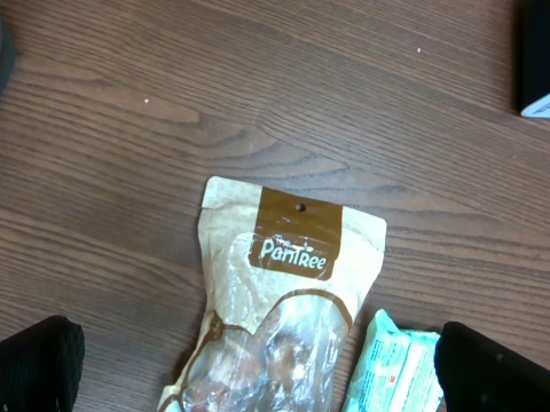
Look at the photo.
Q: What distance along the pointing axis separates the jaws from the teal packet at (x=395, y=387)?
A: approx. 13 cm
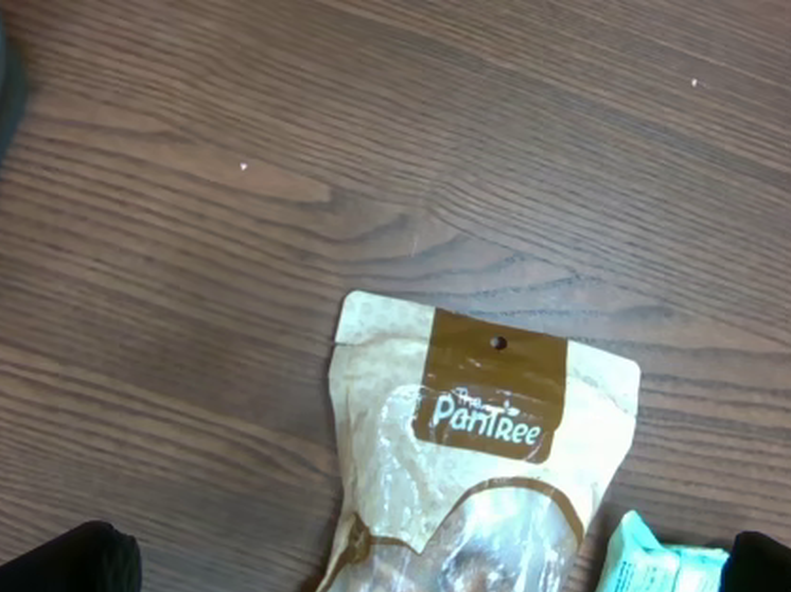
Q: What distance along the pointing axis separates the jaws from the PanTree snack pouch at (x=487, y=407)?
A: approx. 17 cm
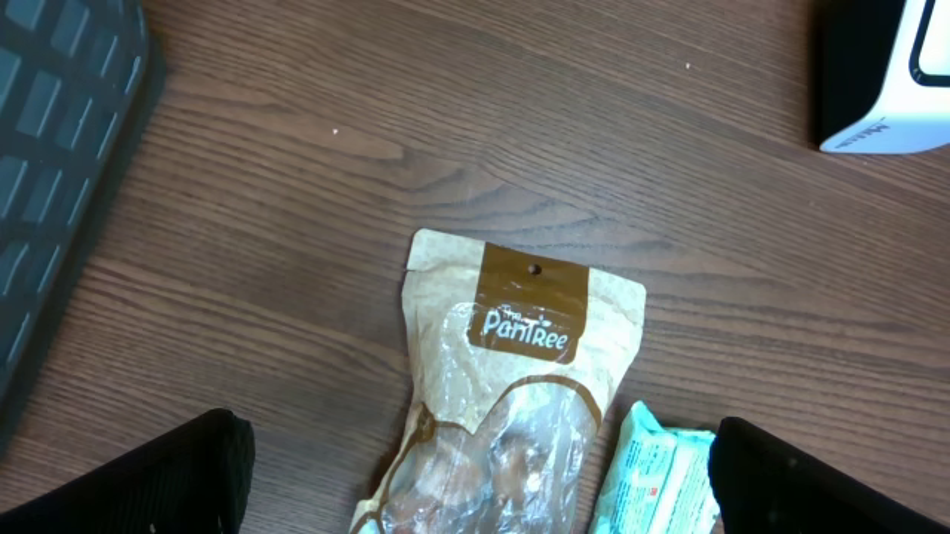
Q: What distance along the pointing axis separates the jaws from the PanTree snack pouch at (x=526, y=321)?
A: approx. 17 cm
